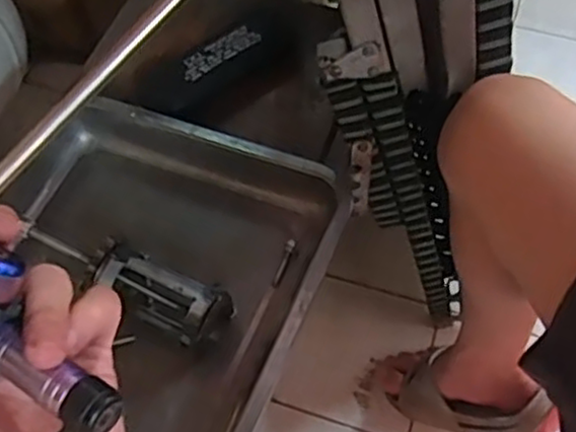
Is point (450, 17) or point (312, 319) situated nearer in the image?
point (450, 17)

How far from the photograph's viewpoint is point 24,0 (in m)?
1.151

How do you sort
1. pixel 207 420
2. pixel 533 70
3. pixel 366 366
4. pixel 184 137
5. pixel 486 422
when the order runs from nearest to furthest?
pixel 207 420
pixel 184 137
pixel 486 422
pixel 366 366
pixel 533 70

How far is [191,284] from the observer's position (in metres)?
0.541

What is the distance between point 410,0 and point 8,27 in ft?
1.927

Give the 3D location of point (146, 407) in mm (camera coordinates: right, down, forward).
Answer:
(-107, 145, 543)

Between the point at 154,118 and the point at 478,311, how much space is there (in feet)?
1.123

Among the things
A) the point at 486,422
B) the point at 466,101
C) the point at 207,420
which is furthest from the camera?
the point at 486,422

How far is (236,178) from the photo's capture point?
2.042 ft

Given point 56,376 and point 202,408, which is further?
point 202,408

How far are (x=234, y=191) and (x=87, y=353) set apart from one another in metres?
0.329

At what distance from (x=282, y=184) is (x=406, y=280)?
1.549 feet

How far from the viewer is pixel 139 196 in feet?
2.104

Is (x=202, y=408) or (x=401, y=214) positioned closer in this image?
(x=202, y=408)

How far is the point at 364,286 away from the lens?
102.2 centimetres

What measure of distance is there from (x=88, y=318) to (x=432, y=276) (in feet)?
1.992

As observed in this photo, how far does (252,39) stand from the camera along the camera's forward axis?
2.285 feet

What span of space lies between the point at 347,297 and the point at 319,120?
377 mm

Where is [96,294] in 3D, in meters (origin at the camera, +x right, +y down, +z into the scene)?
(-0.082, 0.034, 0.309)

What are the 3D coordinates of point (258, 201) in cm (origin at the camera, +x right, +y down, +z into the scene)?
(-2.6, -1.3, 62.2)

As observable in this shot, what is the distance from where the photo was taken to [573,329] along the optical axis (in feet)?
1.522

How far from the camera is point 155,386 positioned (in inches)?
21.65

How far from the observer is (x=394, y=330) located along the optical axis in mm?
978
